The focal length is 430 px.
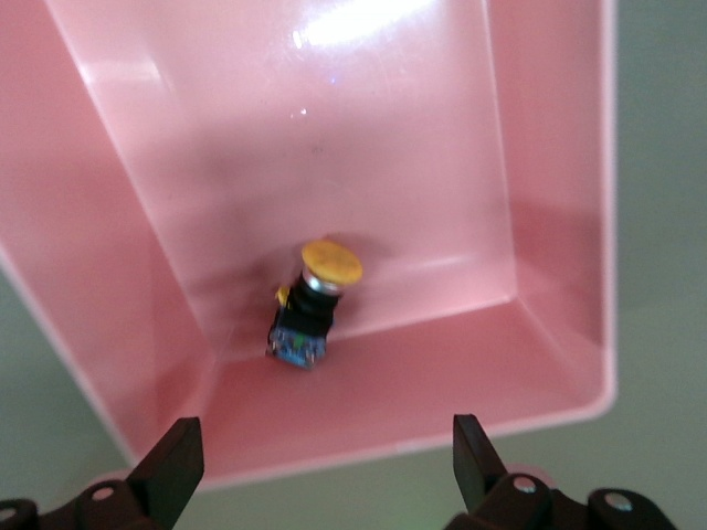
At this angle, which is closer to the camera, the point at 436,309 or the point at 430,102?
the point at 430,102

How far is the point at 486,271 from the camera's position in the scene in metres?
0.280

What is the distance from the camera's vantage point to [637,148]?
0.812 feet

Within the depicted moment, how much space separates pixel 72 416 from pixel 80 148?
0.222 meters

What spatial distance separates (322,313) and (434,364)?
7.5cm

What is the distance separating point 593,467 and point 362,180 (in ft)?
1.040

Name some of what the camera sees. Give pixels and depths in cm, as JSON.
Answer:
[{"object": "button", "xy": [315, 305], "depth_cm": 26.0}, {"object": "wall", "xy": [365, 426], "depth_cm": 23.2}]

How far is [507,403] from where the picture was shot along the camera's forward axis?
22.2cm

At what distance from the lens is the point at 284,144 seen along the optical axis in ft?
0.804

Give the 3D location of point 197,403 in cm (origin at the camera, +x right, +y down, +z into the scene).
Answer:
(-10.2, 8.8, 27.4)

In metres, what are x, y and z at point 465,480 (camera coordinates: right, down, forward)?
(0.034, 0.066, 0.131)

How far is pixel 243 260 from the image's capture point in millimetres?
277

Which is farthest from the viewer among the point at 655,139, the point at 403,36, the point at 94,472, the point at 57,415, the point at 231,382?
the point at 94,472

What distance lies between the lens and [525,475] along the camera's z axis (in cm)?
10.6

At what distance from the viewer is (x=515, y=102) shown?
214 millimetres

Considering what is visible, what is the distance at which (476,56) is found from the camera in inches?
8.88

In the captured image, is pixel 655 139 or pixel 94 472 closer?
pixel 655 139

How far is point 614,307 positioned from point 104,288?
320mm
